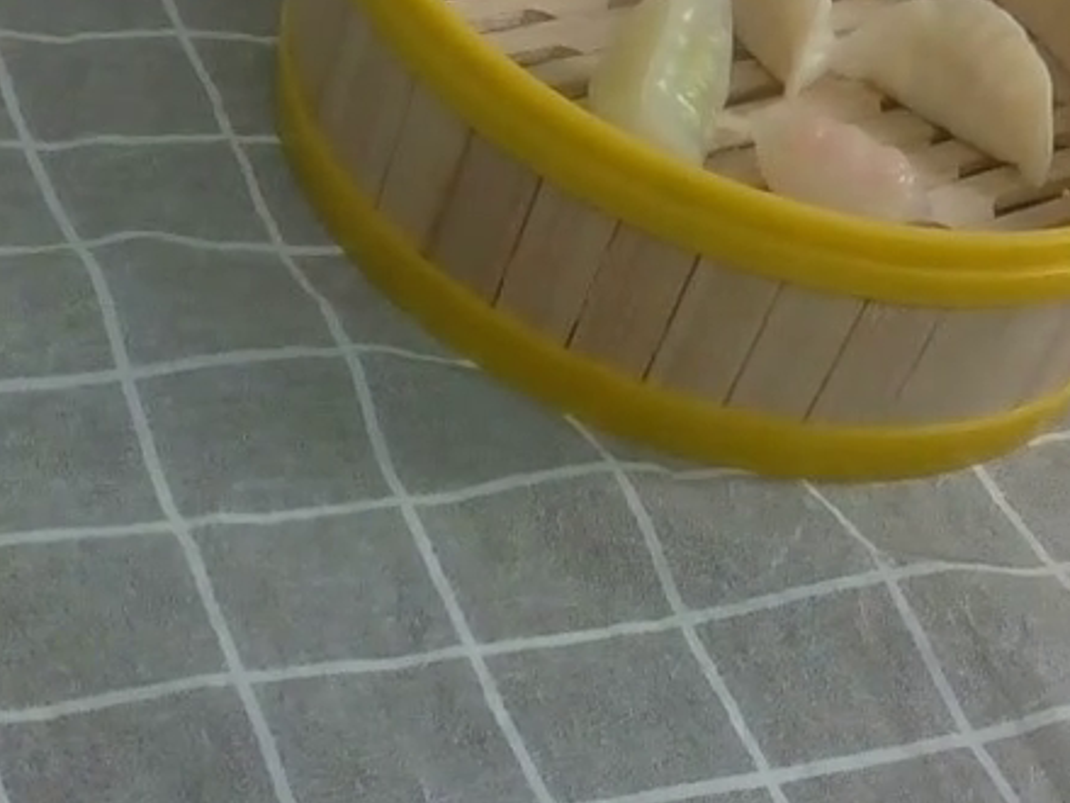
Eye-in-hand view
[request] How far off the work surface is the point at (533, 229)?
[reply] Its height is 4.9 cm.
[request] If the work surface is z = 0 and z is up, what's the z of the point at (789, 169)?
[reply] Its height is 4.0 cm.
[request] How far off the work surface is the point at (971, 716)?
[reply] Its height is 0.0 cm.
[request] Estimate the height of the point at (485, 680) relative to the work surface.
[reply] Its height is 0.0 cm.
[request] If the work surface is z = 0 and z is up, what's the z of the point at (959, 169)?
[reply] Its height is 4.3 cm.
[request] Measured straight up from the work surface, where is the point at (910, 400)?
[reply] It's 3.1 cm up.
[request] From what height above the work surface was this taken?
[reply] It's 30.9 cm up.
